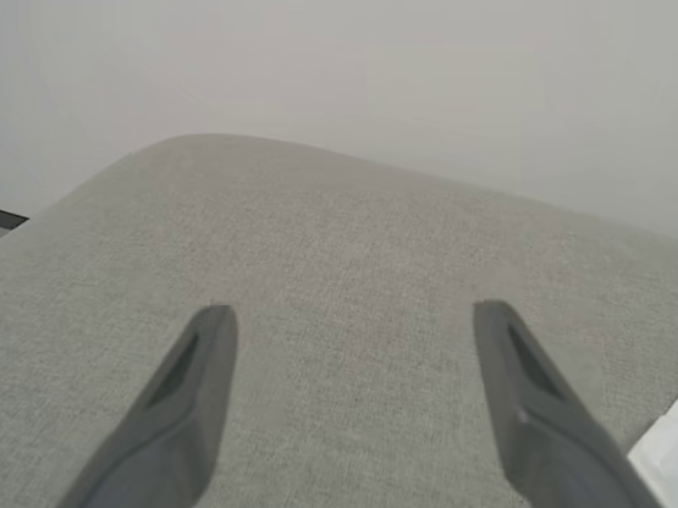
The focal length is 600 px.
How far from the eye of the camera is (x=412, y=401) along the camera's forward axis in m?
0.266

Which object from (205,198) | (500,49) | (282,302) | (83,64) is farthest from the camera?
(83,64)

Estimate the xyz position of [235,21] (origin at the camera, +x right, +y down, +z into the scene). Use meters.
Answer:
(-0.115, -0.255, 0.646)

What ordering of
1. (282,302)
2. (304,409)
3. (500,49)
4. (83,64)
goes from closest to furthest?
(304,409), (282,302), (500,49), (83,64)

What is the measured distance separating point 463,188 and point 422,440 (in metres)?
0.238

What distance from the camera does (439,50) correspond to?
61.0cm

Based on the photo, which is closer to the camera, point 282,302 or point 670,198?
point 282,302

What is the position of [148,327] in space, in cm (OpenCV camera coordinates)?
(-9.2, 3.5, 29.4)

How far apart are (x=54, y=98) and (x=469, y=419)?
2.341 feet

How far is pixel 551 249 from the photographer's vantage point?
380 millimetres

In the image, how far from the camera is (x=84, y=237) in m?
0.357

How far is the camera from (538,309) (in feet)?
1.067

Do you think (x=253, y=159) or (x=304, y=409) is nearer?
(x=304, y=409)

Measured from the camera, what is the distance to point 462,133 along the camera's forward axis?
655mm

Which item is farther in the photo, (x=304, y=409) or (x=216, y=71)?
(x=216, y=71)

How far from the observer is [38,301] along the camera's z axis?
309 mm

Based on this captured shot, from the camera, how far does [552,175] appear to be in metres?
0.658

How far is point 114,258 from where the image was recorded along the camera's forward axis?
1.113 feet

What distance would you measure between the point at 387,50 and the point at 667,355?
0.432 m

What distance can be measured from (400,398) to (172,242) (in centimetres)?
16.7

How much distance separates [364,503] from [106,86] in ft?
2.163

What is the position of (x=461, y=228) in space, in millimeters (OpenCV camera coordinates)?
(80, -17, 393)

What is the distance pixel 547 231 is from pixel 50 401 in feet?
1.017
